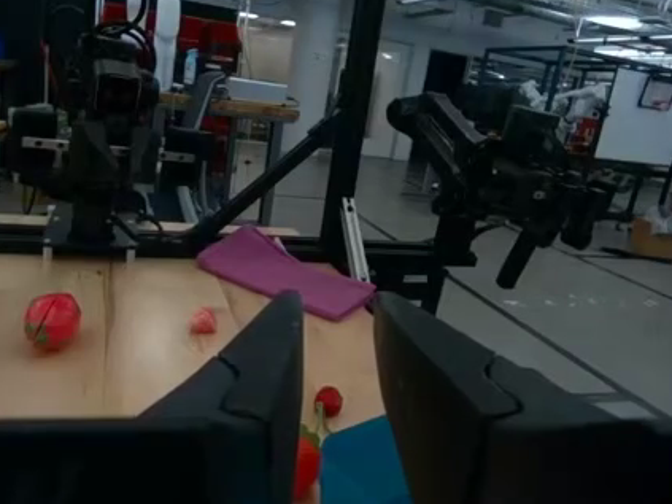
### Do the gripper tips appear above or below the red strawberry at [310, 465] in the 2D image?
above

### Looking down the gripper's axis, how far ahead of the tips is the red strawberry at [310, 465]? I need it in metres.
0.172

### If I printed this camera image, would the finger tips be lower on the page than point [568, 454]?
no

